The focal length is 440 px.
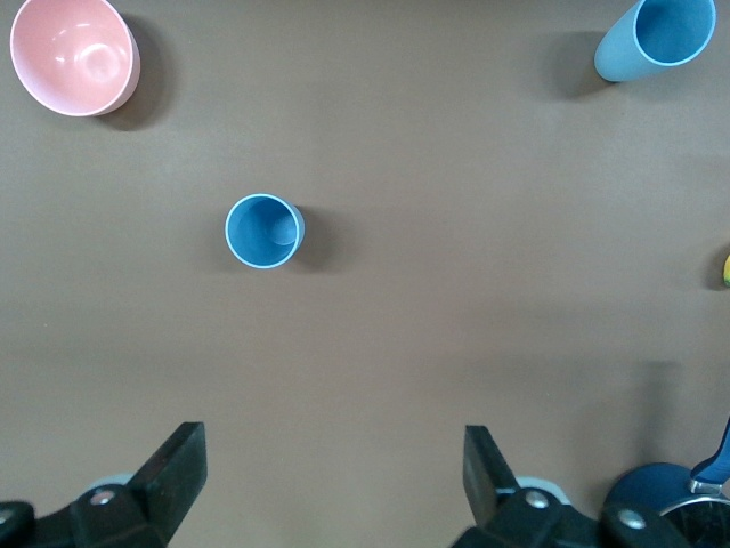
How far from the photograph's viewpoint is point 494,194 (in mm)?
553

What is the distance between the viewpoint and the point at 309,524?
2.097 ft

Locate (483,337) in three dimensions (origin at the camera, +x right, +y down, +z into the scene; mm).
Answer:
(153, 82, 586)

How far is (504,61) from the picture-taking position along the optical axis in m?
0.526

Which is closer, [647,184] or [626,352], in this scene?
[647,184]

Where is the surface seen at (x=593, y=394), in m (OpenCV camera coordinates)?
(0.308, 0.162, 0.597)

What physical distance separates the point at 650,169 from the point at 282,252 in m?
0.470

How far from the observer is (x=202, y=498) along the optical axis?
0.634 m

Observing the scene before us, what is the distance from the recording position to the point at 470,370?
0.594m

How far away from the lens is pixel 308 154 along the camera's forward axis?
54.9cm

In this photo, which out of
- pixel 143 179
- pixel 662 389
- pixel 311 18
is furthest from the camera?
pixel 662 389

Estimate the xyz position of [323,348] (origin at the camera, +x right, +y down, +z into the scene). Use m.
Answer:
(-0.060, 0.098, 0.591)

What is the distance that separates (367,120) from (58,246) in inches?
17.07

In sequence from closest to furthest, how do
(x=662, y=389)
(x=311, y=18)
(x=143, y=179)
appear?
(x=311, y=18) < (x=143, y=179) < (x=662, y=389)

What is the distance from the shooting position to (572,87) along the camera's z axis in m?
0.530

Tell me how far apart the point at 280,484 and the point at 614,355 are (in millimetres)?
496

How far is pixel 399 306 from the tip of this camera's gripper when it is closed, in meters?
0.420

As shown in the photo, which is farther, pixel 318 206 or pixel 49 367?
pixel 49 367

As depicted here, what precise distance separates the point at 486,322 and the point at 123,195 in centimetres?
49.7

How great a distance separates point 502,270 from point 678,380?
0.950 feet

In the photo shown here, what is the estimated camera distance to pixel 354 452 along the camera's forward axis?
617mm

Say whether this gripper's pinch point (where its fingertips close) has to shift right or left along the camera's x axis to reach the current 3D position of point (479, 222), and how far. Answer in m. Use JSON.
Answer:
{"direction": "right", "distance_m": 0.152}

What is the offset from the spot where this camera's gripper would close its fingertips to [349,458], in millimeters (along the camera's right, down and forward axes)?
(-15, 197, 456)

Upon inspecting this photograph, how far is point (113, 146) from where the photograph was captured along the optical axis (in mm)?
550

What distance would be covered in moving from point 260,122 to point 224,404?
1.241 ft

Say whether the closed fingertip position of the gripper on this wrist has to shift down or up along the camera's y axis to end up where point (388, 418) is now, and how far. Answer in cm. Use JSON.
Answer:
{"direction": "down", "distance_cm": 13.7}

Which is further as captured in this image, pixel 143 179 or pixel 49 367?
pixel 49 367
